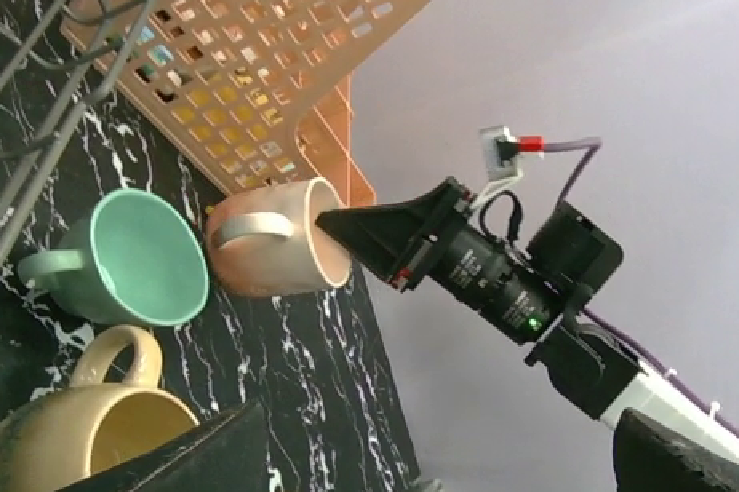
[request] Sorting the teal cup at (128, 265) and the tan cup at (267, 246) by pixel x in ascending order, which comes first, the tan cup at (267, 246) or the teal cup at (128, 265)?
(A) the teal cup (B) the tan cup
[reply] A
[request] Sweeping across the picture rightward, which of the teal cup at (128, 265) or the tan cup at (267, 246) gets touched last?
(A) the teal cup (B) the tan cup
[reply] B
